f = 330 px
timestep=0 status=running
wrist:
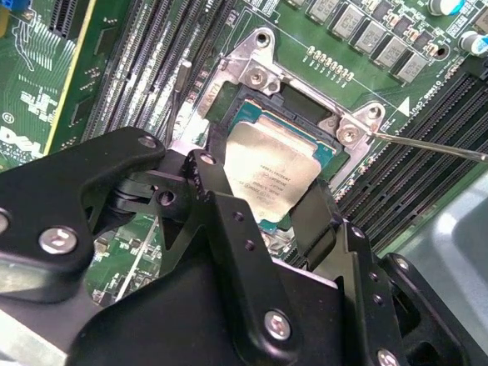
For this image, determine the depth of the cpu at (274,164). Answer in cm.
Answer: Approximately 14.2 cm
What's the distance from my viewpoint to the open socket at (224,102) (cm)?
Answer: Approximately 14.1 cm
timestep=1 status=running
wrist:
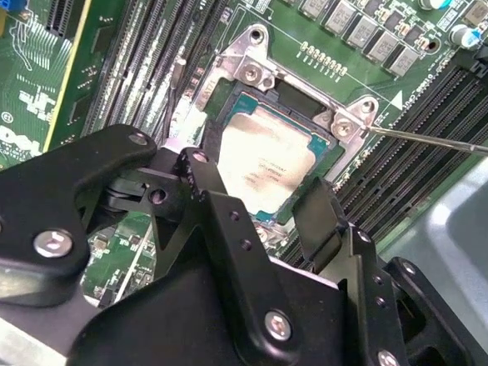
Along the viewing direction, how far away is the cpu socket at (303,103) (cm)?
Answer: Approximately 14.2 cm
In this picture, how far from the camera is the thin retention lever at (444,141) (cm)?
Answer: Approximately 10.9 cm
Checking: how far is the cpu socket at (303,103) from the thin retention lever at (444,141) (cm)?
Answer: Approximately 5.7 cm
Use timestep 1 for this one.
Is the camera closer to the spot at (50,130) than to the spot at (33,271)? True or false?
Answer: False
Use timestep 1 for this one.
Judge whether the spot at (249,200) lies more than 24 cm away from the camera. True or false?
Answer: False
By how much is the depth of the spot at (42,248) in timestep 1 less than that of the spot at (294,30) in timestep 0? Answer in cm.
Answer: 6.9 cm
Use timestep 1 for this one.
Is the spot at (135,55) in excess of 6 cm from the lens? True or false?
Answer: True
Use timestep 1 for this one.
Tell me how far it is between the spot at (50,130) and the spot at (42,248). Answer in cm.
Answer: Approximately 7.6 cm
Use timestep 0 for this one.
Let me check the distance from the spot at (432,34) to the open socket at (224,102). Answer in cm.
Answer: Approximately 8.5 cm
